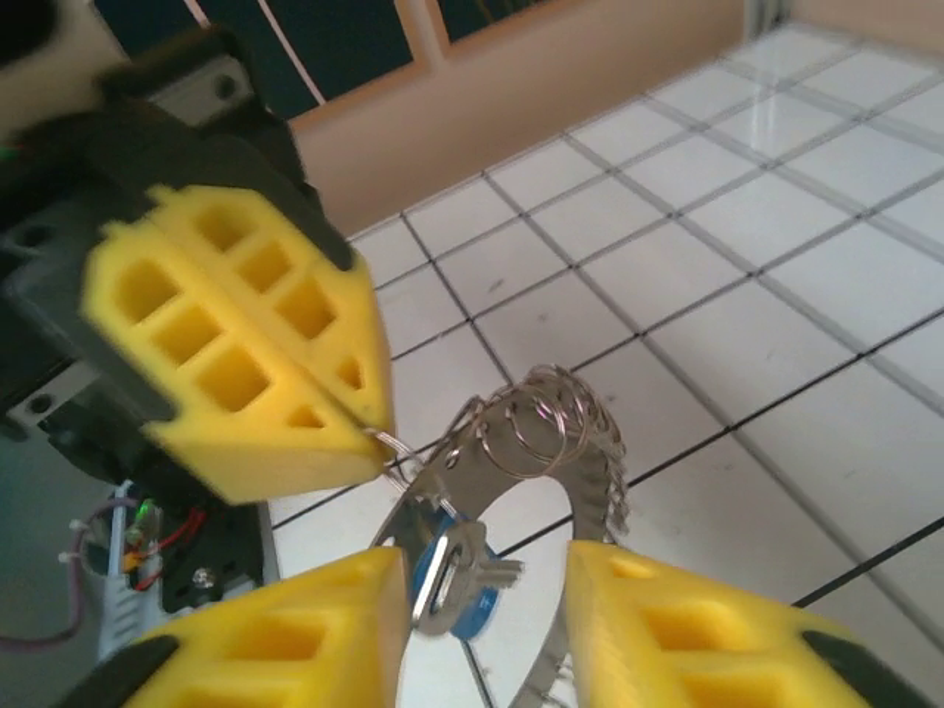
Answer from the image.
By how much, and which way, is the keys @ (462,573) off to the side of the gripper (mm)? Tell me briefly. Should be 4 millimeters to the left.
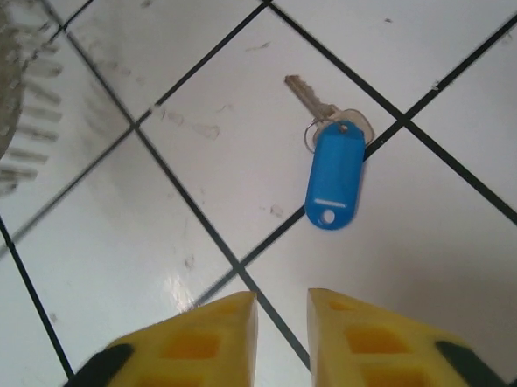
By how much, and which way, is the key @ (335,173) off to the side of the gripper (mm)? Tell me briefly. Should be 24 millimeters to the right.
